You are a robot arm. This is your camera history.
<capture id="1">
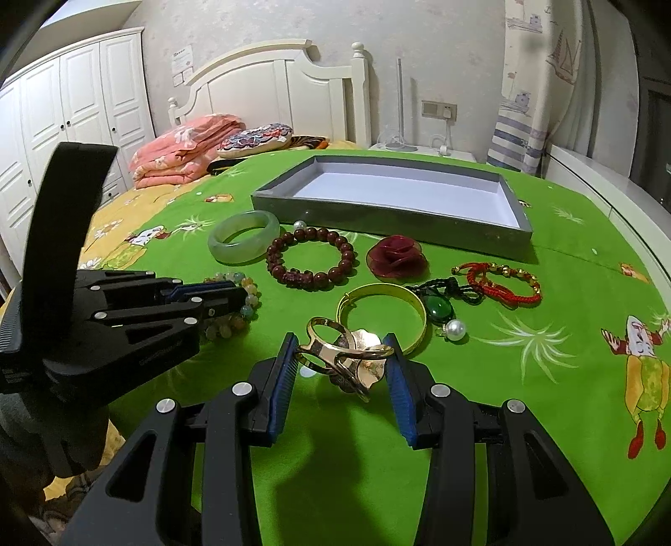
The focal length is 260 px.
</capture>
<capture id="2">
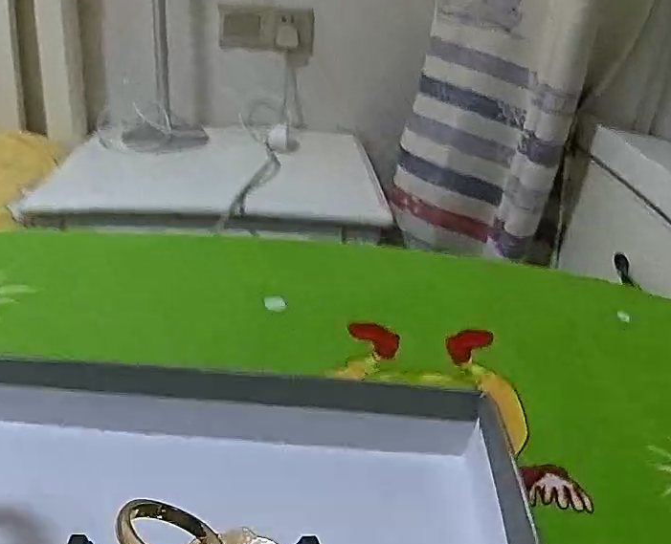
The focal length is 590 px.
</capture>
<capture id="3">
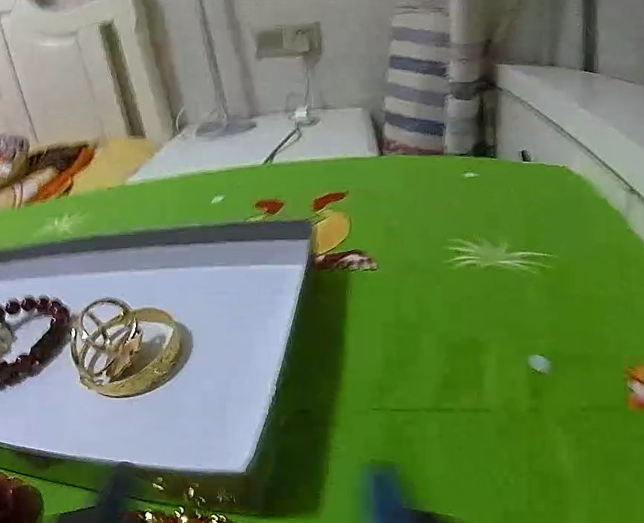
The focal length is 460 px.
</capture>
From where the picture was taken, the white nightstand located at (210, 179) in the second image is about 86 cm away.
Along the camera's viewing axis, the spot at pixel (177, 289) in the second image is 30 cm out.
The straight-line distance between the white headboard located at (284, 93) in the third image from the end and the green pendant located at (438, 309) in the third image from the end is 150 cm.
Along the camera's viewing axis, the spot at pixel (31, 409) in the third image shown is 20 cm out.
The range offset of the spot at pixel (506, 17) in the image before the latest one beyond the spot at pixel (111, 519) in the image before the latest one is 59 cm.
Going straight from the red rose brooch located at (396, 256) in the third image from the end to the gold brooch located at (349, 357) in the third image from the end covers 11 cm.
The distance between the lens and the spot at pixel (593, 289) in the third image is 26 cm.
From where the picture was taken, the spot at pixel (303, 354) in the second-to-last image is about 27 cm away.
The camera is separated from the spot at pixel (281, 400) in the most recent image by 19 cm.
